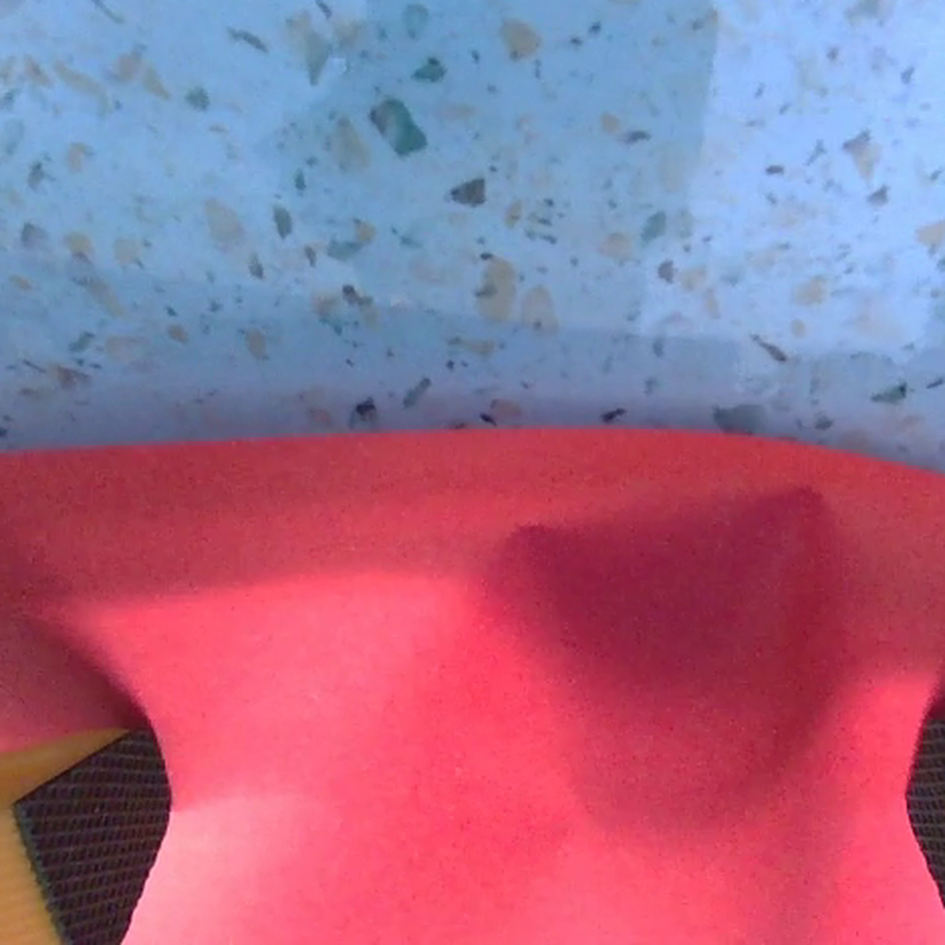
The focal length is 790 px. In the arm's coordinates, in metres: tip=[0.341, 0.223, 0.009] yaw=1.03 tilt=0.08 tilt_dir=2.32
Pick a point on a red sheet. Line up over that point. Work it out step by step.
Red sheet: pixel (500, 688)
Going straight down, the gripper lands at: (534, 762)
Gap right in the image ~ -0.003 m
Gap up in the image ~ 0.013 m
Image right, in the arm's axes = (cos(yaw), sin(yaw)) = (cos(1.03), sin(1.03)) = (0.515, 0.857)
Image up, in the arm's axes = (-sin(yaw), cos(yaw)) = (-0.857, 0.515)
Move = gap right * image right + gap up * image up = -0.003 * (0.515, 0.857) + 0.013 * (-0.857, 0.515) = (-0.013, 0.004) m
Target = tip + move = (0.341, 0.223) + (-0.013, 0.004) = (0.328, 0.227) m
Distance to move = sqrt((-0.013)**2 + 0.004**2) = 0.014 m
Lined up before moving (within 0.02 m)? 0.014 < 0.02, so yes
